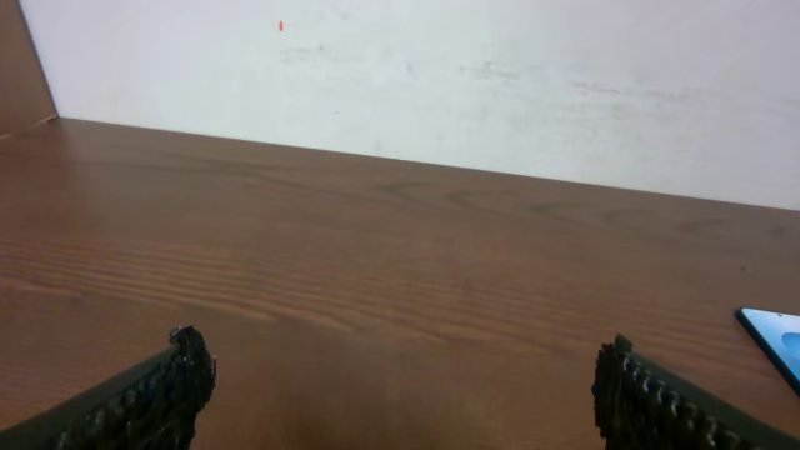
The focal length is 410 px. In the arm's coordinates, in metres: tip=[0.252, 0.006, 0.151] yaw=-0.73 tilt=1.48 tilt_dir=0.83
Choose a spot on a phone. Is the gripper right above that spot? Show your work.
Phone: at (773, 326)
Where the gripper would land: below the picture
Gap right in the picture ≈ 0.358 m
Gap up in the picture ≈ 0.203 m
Picture right, in the arm's axes = (cos(yaw), sin(yaw)) = (cos(-0.73), sin(-0.73)) = (0.745, -0.667)
Picture up, in the arm's axes = (-sin(yaw), cos(yaw)) = (0.667, 0.745)
Move = gap right × picture right + gap up × picture up = 0.358 × (0.745, -0.667) + 0.203 × (0.667, 0.745) = (0.402, -0.088) m
New position = tip + move = (0.252, 0.006) + (0.402, -0.088) = (0.654, -0.082) m
Length of the move = √(0.402² + (-0.088)²) = 0.412 m
Lined up (within 0.02 m)? 0.412 ≥ 0.02, so no
